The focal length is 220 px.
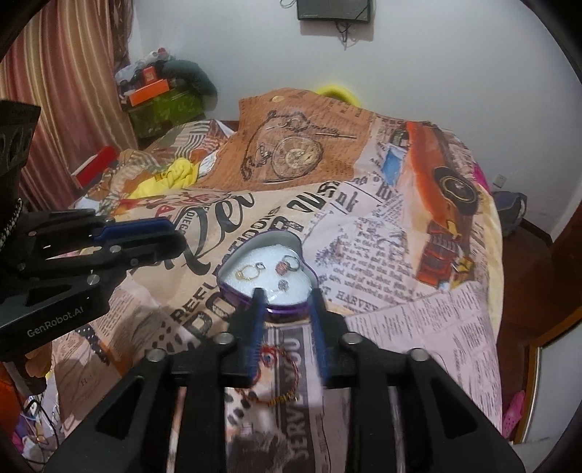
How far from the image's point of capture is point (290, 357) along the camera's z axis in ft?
0.623

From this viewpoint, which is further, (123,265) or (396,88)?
(396,88)

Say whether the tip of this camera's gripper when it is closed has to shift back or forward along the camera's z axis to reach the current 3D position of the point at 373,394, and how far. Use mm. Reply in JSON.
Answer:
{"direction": "back", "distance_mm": 78}

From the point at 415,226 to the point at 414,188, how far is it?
0.152m

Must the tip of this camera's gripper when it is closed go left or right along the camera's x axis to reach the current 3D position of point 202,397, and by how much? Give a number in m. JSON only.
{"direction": "left", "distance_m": 0.024}

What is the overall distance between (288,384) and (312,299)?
116mm

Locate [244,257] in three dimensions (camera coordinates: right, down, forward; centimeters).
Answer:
(-4.3, 1.9, 24.9)

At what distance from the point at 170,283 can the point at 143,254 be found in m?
0.173

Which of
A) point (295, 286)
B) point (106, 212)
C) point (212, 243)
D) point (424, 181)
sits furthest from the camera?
point (106, 212)

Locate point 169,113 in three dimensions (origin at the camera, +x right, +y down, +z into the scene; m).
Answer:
(-0.791, -0.883, 1.234)

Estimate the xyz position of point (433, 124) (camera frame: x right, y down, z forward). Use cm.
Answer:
(48.1, -37.1, 53.0)

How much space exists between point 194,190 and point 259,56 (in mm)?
1203

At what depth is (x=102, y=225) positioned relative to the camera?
0.116 m

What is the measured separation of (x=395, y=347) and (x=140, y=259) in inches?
9.04

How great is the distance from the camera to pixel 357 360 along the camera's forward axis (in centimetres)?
6.8

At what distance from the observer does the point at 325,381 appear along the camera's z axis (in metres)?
0.067

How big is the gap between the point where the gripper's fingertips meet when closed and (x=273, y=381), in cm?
10.1

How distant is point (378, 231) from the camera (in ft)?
0.934

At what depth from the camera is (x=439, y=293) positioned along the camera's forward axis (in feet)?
0.727

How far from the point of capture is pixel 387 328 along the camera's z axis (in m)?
0.202

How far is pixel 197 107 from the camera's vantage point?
144.8 centimetres

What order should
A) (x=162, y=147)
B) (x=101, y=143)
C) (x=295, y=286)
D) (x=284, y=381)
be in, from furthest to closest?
(x=101, y=143)
(x=162, y=147)
(x=295, y=286)
(x=284, y=381)

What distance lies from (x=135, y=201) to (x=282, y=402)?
44.1 cm

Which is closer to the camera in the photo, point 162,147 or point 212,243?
point 212,243

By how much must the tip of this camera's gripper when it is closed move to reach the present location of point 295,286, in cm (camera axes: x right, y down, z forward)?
(1.1, 0.9, 9.0)

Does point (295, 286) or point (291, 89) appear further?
point (291, 89)

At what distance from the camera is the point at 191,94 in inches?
51.78
